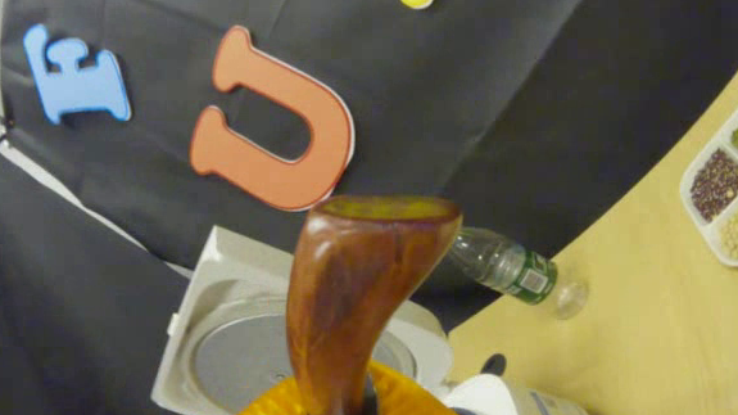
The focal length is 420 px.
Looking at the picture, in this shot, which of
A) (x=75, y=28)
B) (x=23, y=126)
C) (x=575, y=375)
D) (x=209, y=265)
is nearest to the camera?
(x=209, y=265)

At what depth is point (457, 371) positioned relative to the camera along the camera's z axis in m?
0.641

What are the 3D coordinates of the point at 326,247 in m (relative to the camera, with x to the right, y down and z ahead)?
(-0.008, 0.009, 0.079)

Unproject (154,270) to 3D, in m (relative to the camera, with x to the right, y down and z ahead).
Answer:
(-0.434, 0.149, 0.747)

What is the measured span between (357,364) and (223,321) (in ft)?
0.739

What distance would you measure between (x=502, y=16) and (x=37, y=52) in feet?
3.138

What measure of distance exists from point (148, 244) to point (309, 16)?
62.2 centimetres

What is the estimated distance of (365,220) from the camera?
79 mm

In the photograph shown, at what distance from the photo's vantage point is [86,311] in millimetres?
786

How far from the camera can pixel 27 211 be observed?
0.727 meters

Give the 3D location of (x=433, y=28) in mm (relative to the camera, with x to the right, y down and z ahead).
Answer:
(90, -269, 498)

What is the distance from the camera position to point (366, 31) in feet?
1.721

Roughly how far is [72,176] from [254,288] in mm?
792

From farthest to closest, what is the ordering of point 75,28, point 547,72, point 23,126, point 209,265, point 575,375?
point 23,126
point 75,28
point 547,72
point 575,375
point 209,265

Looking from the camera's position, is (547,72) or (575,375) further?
(547,72)

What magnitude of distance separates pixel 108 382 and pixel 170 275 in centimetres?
42.4

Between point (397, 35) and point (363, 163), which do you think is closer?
point (397, 35)

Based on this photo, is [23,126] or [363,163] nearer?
[363,163]

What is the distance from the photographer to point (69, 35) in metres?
0.610

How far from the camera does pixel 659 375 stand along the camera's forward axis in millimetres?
277

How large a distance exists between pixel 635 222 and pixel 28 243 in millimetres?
1216

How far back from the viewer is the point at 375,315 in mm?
85

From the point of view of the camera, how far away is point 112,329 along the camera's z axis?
2.591 feet
